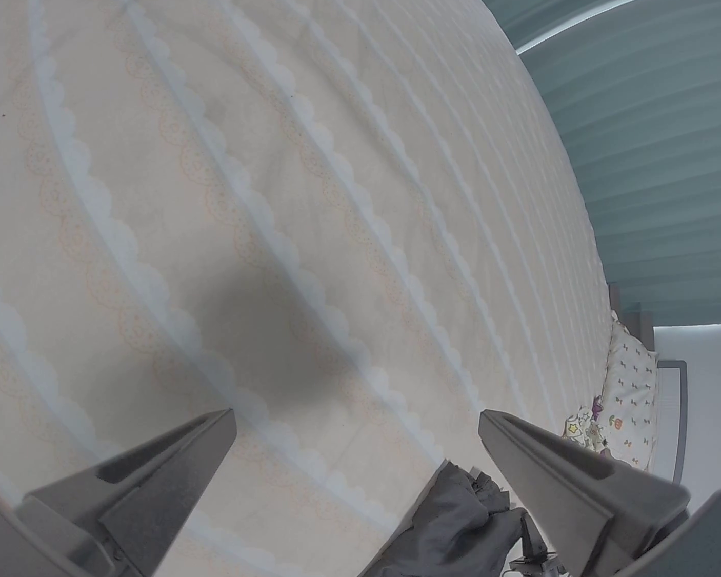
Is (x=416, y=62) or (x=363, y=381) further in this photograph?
(x=416, y=62)

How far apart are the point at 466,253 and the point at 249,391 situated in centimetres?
24.3

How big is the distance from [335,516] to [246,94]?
30.7cm

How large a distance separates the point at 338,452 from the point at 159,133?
0.233m

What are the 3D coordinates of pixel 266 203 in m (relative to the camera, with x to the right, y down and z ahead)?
(-0.058, -0.052, 0.154)

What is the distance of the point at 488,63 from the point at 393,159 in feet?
1.667

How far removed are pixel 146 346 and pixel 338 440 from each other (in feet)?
0.437

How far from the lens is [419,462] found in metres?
0.212

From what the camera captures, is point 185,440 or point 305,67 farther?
point 305,67

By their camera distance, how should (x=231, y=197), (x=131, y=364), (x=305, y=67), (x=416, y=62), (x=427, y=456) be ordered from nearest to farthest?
1. (x=131, y=364)
2. (x=231, y=197)
3. (x=305, y=67)
4. (x=427, y=456)
5. (x=416, y=62)

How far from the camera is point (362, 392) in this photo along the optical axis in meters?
0.183

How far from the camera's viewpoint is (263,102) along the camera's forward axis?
6.11 inches

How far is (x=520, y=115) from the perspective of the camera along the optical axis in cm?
49.4

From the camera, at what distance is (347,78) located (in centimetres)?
20.1

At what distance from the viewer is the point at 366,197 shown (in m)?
0.200

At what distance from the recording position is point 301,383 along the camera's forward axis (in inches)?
6.19

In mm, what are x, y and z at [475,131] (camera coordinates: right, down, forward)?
(164, -223, 328)

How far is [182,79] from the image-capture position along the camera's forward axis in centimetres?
12.3

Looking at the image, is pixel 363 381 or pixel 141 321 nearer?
pixel 141 321

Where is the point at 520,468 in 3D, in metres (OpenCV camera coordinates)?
(0.048, 0.053, 0.062)

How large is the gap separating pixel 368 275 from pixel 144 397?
0.160m

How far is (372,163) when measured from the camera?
207 millimetres

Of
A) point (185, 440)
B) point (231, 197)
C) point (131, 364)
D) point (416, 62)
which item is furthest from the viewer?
point (416, 62)
